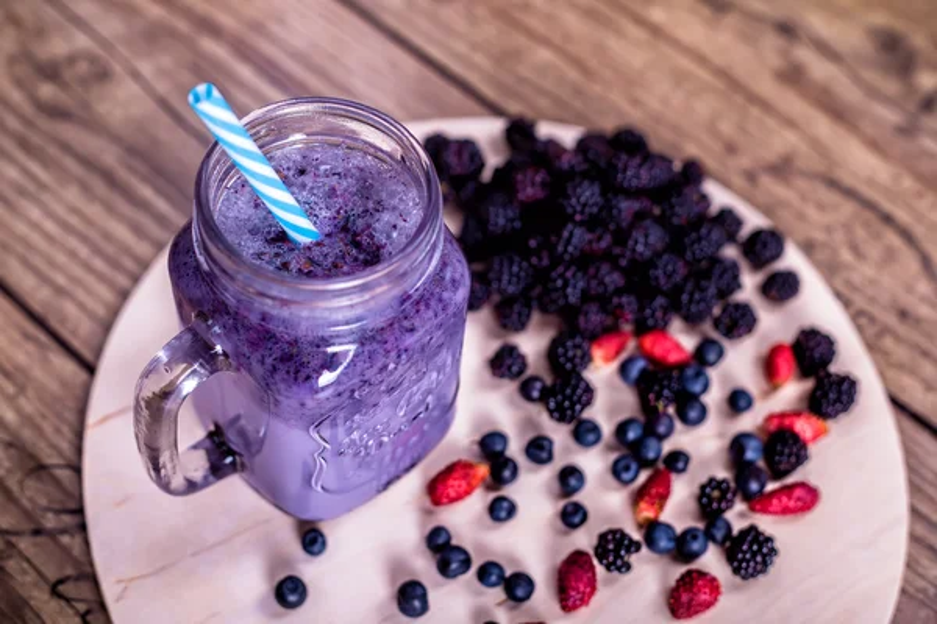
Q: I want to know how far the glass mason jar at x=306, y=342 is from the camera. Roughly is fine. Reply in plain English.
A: In camera coordinates, the glass mason jar at x=306, y=342 has a depth of 45 centimeters.
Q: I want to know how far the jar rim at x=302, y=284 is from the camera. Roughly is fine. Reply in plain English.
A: In camera coordinates, the jar rim at x=302, y=284 has a depth of 43 centimeters.
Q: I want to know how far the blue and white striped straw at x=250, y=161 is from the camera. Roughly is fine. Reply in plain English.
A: In camera coordinates, the blue and white striped straw at x=250, y=161 has a depth of 43 centimeters.
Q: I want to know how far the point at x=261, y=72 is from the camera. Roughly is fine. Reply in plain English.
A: In camera coordinates, the point at x=261, y=72 has a depth of 65 centimeters.
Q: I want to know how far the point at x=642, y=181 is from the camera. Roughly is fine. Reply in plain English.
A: In camera coordinates, the point at x=642, y=181 has a depth of 58 centimeters.
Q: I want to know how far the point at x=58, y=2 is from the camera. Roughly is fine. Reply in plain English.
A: In camera coordinates, the point at x=58, y=2 has a depth of 66 centimeters.
